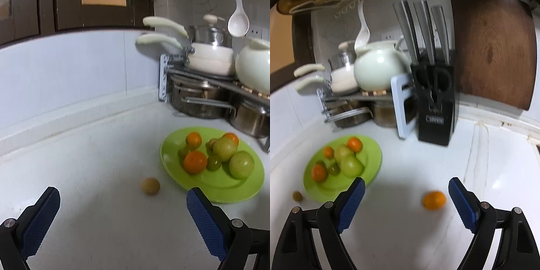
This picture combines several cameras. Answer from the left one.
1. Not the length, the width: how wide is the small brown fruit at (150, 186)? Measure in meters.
0.029 meters
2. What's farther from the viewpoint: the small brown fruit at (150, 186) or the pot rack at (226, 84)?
the pot rack
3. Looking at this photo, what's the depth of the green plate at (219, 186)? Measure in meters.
0.240 meters
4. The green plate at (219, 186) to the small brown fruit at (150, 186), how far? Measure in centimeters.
12.2 centimeters
